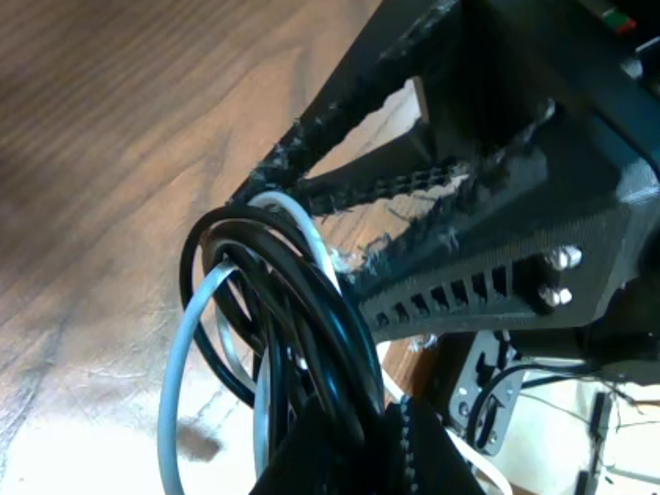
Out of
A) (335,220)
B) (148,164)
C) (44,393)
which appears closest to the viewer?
(44,393)

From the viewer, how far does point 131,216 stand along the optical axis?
0.23 m

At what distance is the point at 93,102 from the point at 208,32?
72mm

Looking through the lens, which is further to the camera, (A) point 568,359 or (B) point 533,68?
(A) point 568,359

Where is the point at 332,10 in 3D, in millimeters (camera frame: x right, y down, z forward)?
(2, -150, 322)

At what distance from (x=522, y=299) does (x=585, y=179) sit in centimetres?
4.3

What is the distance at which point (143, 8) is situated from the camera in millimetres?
243

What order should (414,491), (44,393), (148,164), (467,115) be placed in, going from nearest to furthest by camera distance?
1. (414,491)
2. (467,115)
3. (44,393)
4. (148,164)

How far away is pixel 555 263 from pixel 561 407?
2273mm

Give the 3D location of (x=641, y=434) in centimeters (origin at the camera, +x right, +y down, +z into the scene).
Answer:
(159.0, 95.5, 246.5)

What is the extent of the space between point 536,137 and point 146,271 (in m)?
0.19

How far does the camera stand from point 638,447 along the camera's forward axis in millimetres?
2427

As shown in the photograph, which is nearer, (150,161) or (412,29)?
(412,29)

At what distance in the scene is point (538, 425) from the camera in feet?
6.34

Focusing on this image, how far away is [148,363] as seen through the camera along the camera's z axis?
0.23 metres

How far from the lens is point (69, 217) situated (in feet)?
0.71

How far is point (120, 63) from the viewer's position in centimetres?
23.5

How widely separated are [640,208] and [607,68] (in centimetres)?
2.7

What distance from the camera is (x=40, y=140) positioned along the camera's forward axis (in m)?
0.21

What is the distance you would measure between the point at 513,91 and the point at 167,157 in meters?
0.17

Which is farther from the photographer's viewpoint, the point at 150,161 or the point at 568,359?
the point at 568,359

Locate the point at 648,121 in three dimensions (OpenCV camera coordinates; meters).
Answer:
(0.055, -0.022, 0.083)

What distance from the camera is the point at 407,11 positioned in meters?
0.12
